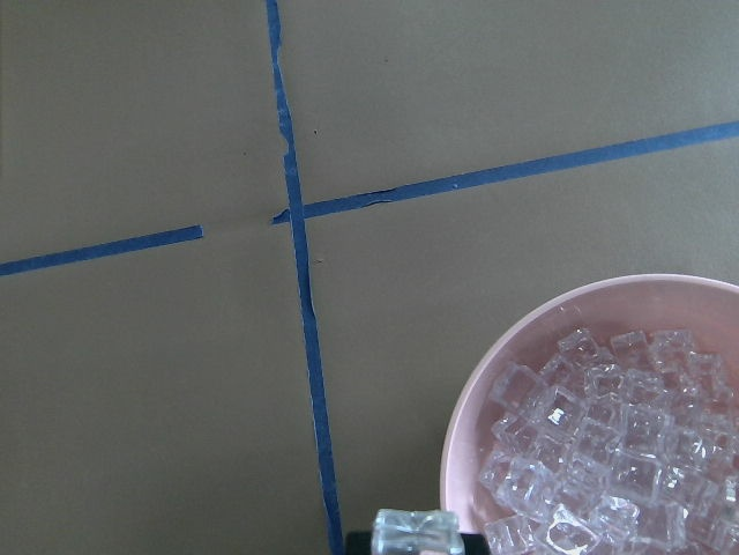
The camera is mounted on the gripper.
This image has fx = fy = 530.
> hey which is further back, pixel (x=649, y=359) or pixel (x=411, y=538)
Pixel (x=649, y=359)
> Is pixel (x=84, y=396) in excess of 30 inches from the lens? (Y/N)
N
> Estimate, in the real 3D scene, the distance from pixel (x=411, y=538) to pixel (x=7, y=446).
15.1 inches
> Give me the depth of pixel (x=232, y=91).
16.1 inches
